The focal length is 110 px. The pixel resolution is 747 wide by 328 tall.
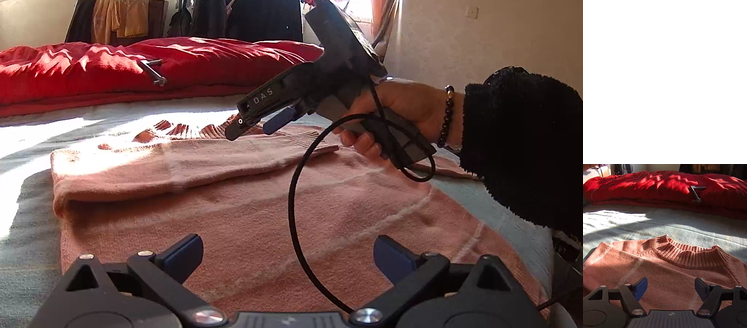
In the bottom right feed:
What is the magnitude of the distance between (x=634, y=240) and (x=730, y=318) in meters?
0.31

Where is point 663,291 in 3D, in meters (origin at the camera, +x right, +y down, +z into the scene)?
(-0.003, 0.079, 0.184)

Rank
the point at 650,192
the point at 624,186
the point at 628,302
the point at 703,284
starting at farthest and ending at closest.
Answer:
the point at 624,186, the point at 650,192, the point at 703,284, the point at 628,302

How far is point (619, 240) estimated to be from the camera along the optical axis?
34.6 cm

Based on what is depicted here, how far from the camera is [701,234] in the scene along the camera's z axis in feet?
1.06

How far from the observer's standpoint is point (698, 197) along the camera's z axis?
0.44 meters

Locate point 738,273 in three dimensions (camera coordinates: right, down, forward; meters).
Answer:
(0.157, 0.056, 0.200)

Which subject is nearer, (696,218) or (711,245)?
(711,245)

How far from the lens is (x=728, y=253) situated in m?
0.24

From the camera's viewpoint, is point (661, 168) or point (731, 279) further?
point (661, 168)

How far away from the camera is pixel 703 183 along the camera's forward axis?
0.52 metres

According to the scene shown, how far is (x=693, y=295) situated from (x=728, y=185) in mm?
491

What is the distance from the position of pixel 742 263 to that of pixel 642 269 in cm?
22.9

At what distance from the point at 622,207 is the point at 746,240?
59.2 cm

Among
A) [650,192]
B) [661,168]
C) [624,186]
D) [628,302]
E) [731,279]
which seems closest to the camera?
[628,302]

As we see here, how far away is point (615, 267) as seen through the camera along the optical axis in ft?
0.78

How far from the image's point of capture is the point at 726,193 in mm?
373

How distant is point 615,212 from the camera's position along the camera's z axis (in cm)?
52.1

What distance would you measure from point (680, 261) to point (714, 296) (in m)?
0.17

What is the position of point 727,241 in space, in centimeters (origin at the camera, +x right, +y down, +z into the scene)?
(18.0, -1.6, 28.9)

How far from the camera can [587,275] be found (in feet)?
0.70

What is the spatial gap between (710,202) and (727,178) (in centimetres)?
29.2

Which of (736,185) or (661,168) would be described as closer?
(736,185)
